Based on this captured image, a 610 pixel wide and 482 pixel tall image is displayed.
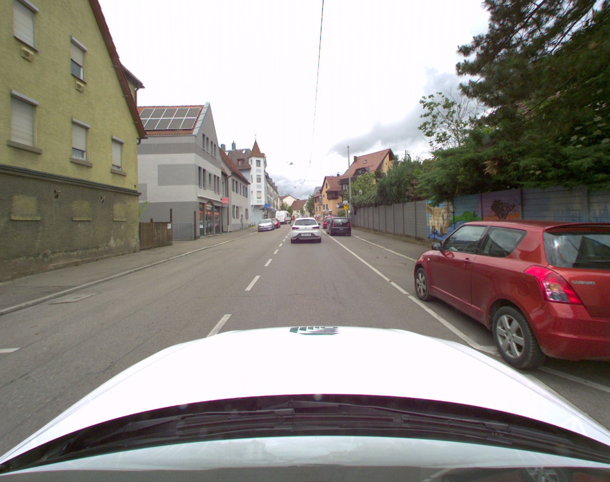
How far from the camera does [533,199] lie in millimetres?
7499

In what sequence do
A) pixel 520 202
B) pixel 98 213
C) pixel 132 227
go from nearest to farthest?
pixel 520 202 → pixel 98 213 → pixel 132 227

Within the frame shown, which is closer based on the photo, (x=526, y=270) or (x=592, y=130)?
(x=526, y=270)

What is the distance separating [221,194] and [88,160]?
18936mm

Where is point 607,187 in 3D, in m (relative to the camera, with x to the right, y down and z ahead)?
(5.37, -0.95, 5.10)

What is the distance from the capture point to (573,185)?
628 centimetres

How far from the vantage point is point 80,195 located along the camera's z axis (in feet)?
35.9

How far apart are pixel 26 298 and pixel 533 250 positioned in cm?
927

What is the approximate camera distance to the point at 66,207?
10285 millimetres

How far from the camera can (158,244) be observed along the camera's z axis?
661 inches

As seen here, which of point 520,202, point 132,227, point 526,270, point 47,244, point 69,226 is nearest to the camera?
point 526,270

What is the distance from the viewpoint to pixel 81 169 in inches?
430

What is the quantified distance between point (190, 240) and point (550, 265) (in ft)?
74.1

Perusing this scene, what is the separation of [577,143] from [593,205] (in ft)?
4.40

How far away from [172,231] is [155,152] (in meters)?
8.11

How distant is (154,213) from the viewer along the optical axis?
22.9 meters

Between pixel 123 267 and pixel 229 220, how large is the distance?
78.5 ft

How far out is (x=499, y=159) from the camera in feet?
21.8

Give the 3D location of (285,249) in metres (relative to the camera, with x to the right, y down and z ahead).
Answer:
(-0.89, 0.35, 13.83)

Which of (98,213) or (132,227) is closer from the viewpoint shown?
(98,213)

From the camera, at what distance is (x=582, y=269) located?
2.75m

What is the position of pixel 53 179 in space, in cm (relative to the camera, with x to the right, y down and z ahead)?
(-804, -197, 952)

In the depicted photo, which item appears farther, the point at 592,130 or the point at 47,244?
the point at 47,244
